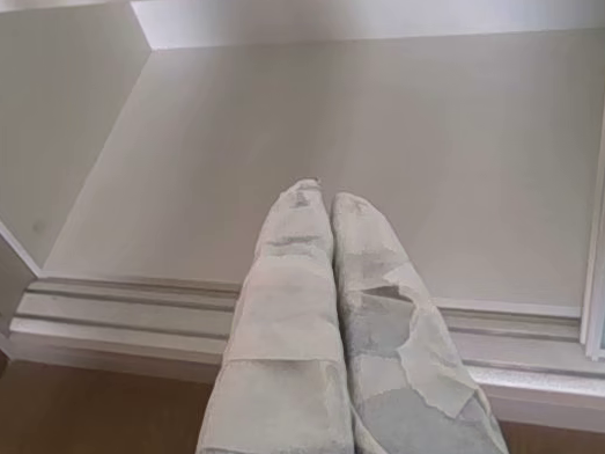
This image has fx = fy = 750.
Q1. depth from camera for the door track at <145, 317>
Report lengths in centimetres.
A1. About 96.1 cm

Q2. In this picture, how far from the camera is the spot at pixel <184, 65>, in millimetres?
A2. About 1239 mm

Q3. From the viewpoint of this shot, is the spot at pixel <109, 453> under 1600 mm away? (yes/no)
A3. Yes

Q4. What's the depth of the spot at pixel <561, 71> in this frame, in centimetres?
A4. About 103.9 cm

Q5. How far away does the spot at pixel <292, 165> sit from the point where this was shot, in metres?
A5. About 1.050 m

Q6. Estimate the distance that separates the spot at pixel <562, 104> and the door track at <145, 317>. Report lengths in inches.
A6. About 24.1 in

